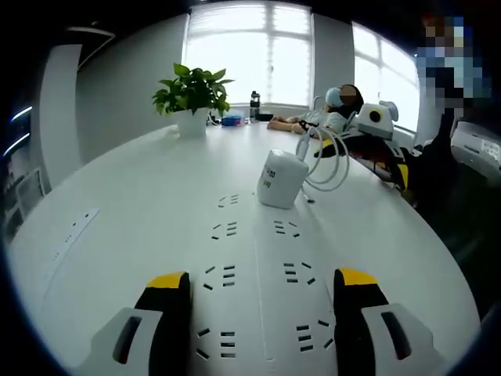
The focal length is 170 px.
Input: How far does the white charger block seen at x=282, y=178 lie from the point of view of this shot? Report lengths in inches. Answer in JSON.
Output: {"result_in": 5.8}
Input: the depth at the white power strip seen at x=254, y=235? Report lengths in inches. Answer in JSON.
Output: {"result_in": 5.0}
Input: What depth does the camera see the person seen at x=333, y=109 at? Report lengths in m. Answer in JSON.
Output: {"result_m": 0.780}
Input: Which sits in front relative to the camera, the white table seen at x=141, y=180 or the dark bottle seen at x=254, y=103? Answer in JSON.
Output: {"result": "white table"}
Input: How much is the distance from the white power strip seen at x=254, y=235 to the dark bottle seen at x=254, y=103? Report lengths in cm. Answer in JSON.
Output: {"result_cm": 118.0}
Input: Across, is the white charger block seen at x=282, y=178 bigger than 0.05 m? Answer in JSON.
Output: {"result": false}
